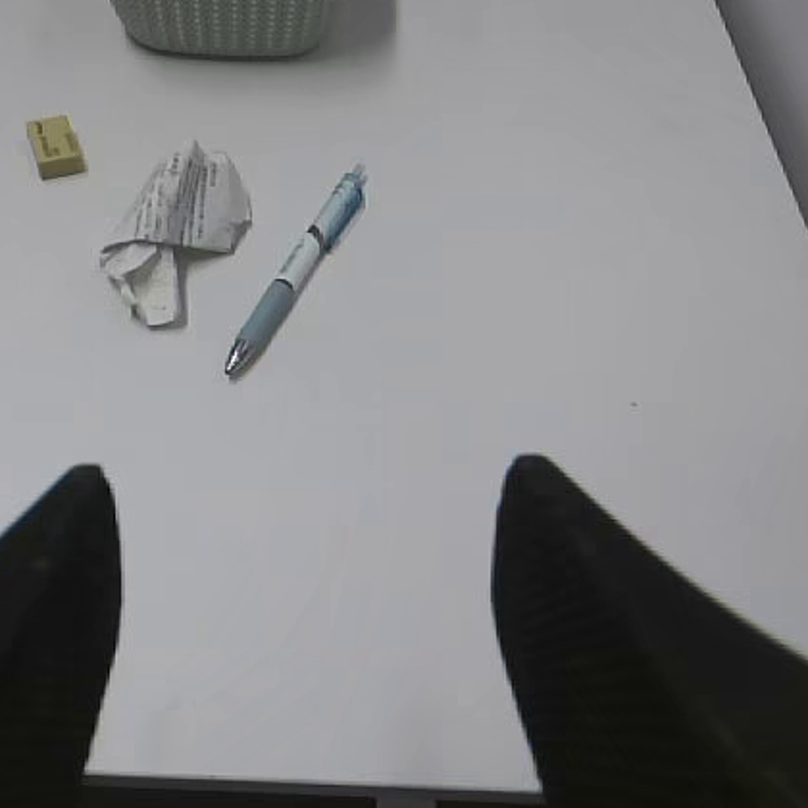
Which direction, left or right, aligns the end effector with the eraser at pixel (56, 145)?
I'm going with left.

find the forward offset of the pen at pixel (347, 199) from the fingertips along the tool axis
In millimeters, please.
Roughly 353 mm.

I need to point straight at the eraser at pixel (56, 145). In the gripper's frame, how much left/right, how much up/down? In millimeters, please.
The gripper should go 121 mm left and 36 mm down.

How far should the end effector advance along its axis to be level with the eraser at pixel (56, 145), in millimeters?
Roughly 372 mm.

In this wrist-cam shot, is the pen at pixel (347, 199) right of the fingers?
Yes.

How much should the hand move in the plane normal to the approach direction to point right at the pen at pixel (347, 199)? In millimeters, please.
Aligning the claw with the pen at pixel (347, 199) in the gripper's own frame takes 23 mm right and 58 mm down.

